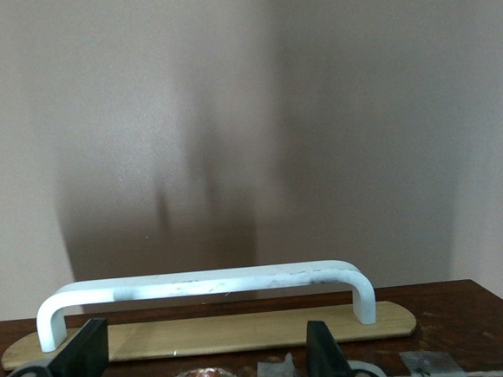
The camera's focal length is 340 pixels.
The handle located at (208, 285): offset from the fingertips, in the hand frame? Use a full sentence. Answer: Along the gripper's own axes, the handle located at (208, 285) is offset from the fingertips by 0.1 cm right, 2.1 cm up and 0.4 cm forward.
